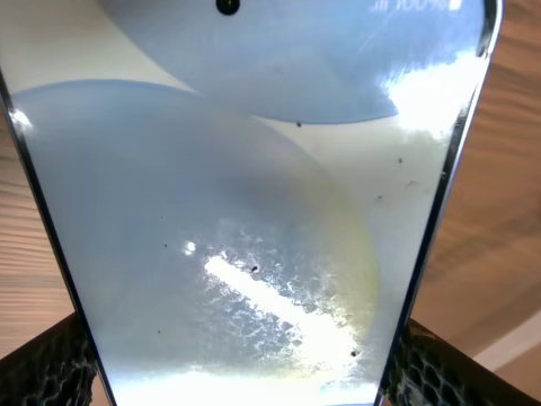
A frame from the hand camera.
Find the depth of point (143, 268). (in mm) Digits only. 76
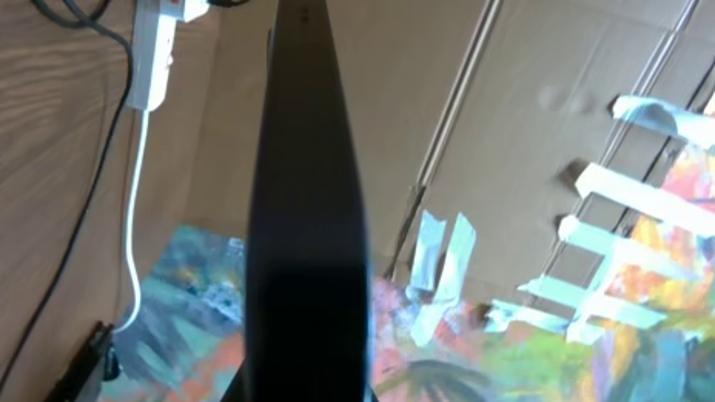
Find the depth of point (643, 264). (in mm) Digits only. 1115
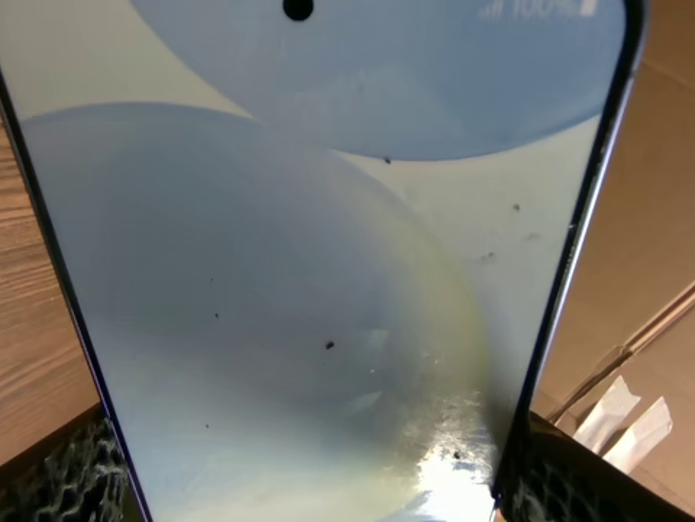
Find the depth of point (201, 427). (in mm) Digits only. 86
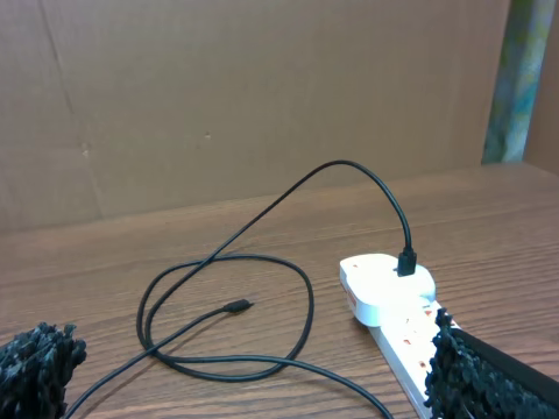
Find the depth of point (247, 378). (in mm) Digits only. 306
